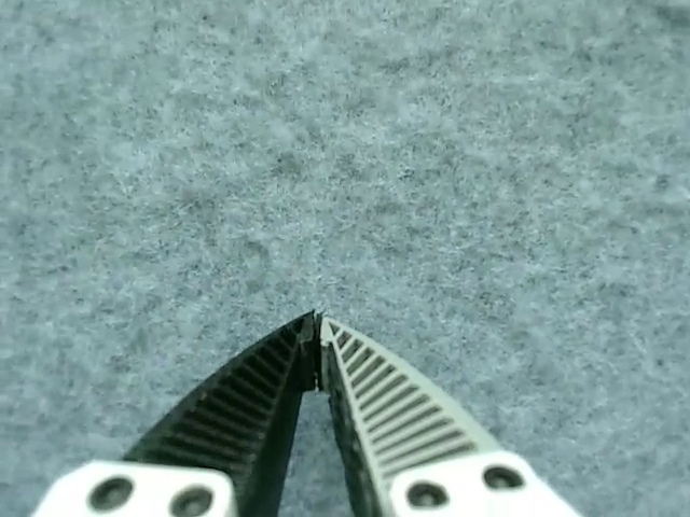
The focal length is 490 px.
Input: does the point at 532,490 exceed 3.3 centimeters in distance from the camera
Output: Yes
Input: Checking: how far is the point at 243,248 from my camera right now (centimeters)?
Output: 13.4 centimeters
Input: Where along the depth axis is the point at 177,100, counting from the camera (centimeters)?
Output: 13.6 centimeters
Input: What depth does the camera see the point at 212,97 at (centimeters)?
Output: 13.6 centimeters
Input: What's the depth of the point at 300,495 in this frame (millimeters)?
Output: 130 millimeters
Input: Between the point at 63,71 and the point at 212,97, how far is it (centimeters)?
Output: 4.2 centimeters
